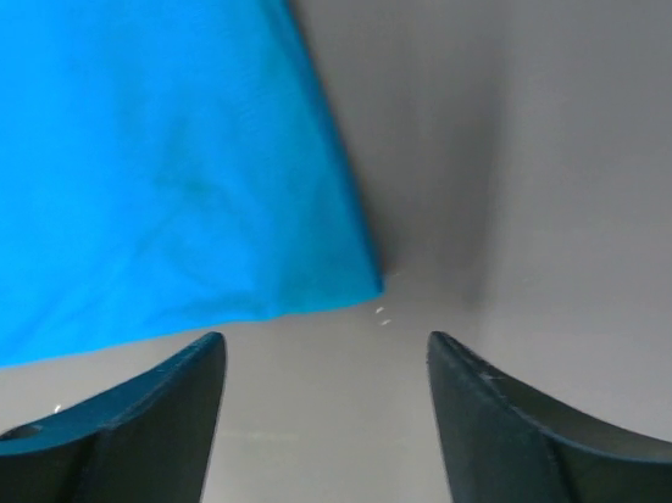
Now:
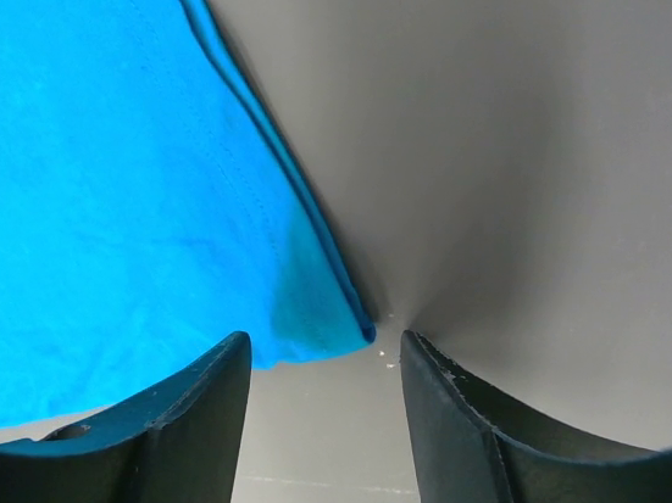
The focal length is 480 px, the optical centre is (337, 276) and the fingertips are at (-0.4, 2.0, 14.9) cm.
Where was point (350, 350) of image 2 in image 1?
[361, 300]
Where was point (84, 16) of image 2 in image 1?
out of view
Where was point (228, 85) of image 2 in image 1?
[277, 32]
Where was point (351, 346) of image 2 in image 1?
[362, 297]
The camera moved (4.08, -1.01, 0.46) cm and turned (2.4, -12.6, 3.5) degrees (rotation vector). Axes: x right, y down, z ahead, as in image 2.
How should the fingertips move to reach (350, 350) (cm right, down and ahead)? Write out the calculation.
In image 1: (361, 300)
Lens distortion: small
With the camera's turn undone = (361, 300) rotated by (-2.4, 12.6, -3.5) degrees = (472, 317)
Disparity in x = 472 - 350 = 122 px
Pixels from centre = 472 - 337 = 135 px
Depth = (focal length × move right - pixels from centre × move ahead) / disparity = (480 × 4.08 - 135 × 0.46) / 122 = (1958.4 - 62.1) / 122 = 1896.3 / 122 = 15.5 cm
Right of the camera = (x - centre x) × depth / focal length = (350 - 337) × 15.5 / 480 = 0.4 cm
Down from the camera = (y - centre y) × depth / focal length = (350 - 276) × 15.5 / 480 = 2.4 cm
From the fingertips = (right, down, depth) - fingertips = (0.4, 2.4, 15.5) - (-0.4, 2.0, 14.9) = (0.8, 0.4, 0.6) cm
Between the fingers? yes
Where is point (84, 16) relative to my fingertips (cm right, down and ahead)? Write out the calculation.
In image 1: out of view, so can't triangulate
Depth by eye ≈ 14.4 cm
Right of the camera ≈ -7.7 cm
Down from the camera ≈ -8.0 cm
From the fingertips = (right, down, depth) - fingertips = (-7.7, -8.0, 14.4) - (-0.4, 2.0, 14.9) = (-7.3, -10.0, -0.5) cm
Between the fingers? no
